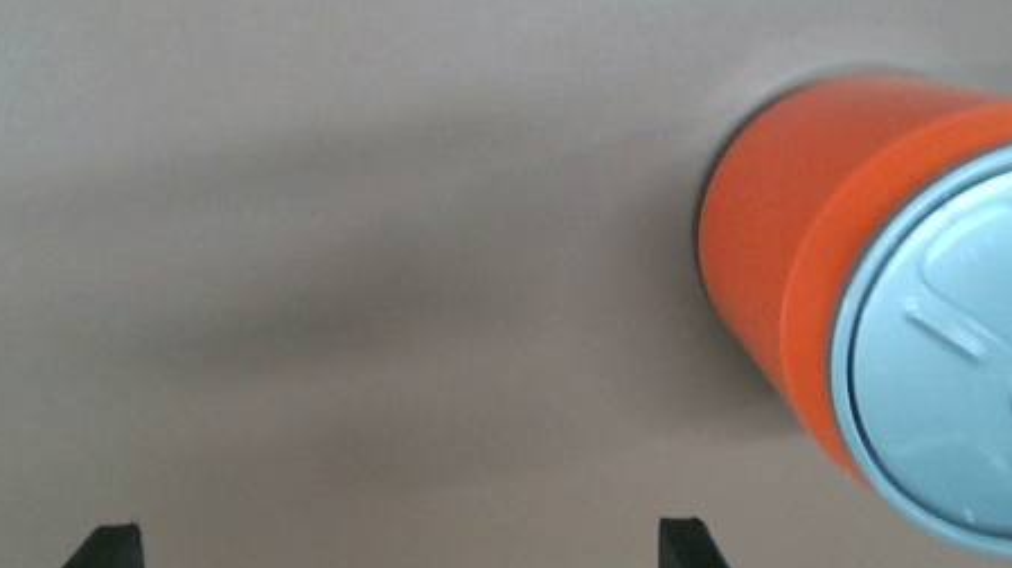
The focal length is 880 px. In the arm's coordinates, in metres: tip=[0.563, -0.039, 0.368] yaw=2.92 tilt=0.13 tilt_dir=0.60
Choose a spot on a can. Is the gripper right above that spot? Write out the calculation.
Can: pixel (938, 262)
Where the gripper would land: (491, 185)
Offset right in the image: about 0.172 m
Offset up in the image: about 0.008 m, ignoring height (the point only appears below the landing spot because of the viewpoint)
Image right, in the arm's axes = (cos(yaw), sin(yaw)) = (cos(2.92), sin(2.92)) = (-0.976, 0.220)
Image up, in the arm's axes = (-sin(yaw), cos(yaw)) = (-0.220, -0.976)
Move = offset right * image right + offset up * image up = 0.172 * (-0.976, 0.220) + 0.008 * (-0.220, -0.976) = (-0.170, 0.030) m
Goal = tip + move = (0.563, -0.039) + (-0.170, 0.030) = (0.393, -0.009) m
Distance to move = sqrt((-0.170)^2 + 0.030^2) = 0.173 m
Lined up (within 0.02 m)? 0.173 >= 0.02, so no
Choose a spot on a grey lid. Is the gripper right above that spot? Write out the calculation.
Grey lid: pixel (1004, 345)
Where the gripper would land: (491, 185)
Offset right in the image: about 0.199 m
Offset up in the image: about -0.023 m
Image right, in the arm's axes = (cos(yaw), sin(yaw)) = (cos(2.92), sin(2.92)) = (-0.976, 0.220)
Image up, in the arm's axes = (-sin(yaw), cos(yaw)) = (-0.220, -0.976)
Move = offset right * image right + offset up * image up = 0.199 * (-0.976, 0.220) + (-0.023) * (-0.220, -0.976) = (-0.189, 0.066) m
Goal = tip + move = (0.563, -0.039) + (-0.189, 0.066) = (0.374, 0.027) m
Distance to move = sqrt((-0.189)^2 + 0.066^2) = 0.200 m
Lined up (within 0.02 m)? 0.200 >= 0.02, so no
